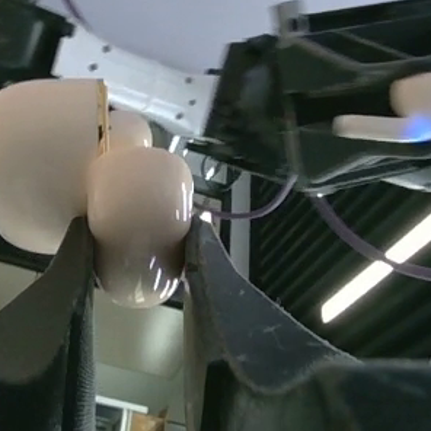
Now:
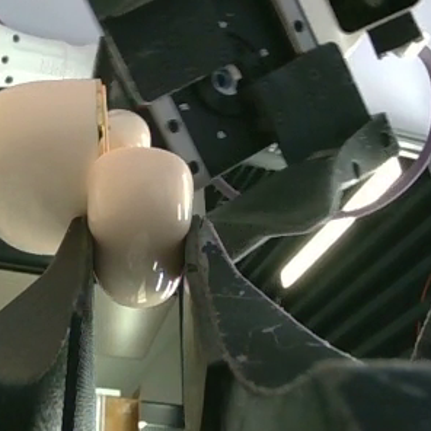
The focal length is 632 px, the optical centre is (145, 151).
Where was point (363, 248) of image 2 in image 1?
[410, 290]
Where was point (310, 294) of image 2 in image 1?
[350, 332]
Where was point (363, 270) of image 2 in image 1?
[408, 313]
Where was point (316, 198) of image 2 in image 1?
moved
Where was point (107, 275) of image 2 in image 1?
on the gripper
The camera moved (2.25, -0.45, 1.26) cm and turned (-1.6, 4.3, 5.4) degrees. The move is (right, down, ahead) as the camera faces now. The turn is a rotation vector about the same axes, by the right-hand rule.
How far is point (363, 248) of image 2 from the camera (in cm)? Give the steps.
In image 1: (410, 290)
Lens distortion: small
Without the rotation = (410, 290) rotated by (1.6, -4.3, -5.4) degrees = (365, 246)
Shift in x = 365 - 363 = 2 px, too small to triangulate
Estimated depth: about 330.5 cm
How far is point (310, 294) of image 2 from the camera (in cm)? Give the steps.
In image 1: (350, 332)
Lens distortion: small
Without the rotation = (350, 332) rotated by (1.6, -4.3, -5.4) degrees = (312, 292)
Shift in x = 312 - 310 = 2 px, too small to triangulate
Estimated depth: about 373.6 cm
